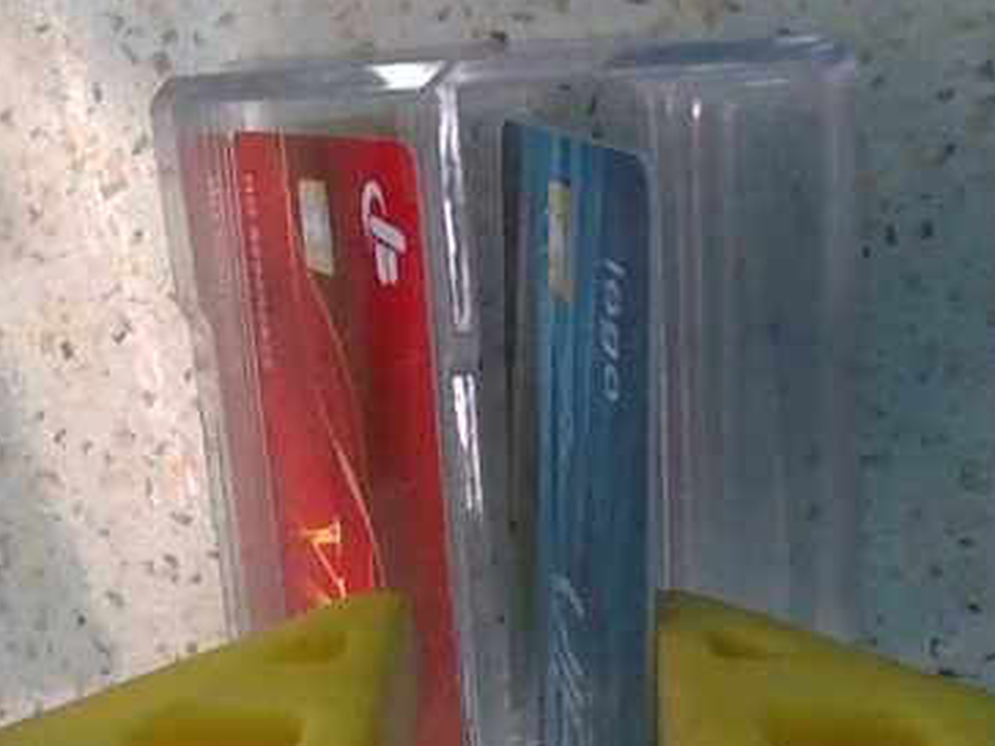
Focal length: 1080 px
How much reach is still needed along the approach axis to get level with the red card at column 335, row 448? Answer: 34 millimeters
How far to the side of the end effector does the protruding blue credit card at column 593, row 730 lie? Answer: right by 6 millimeters
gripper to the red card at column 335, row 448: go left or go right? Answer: left
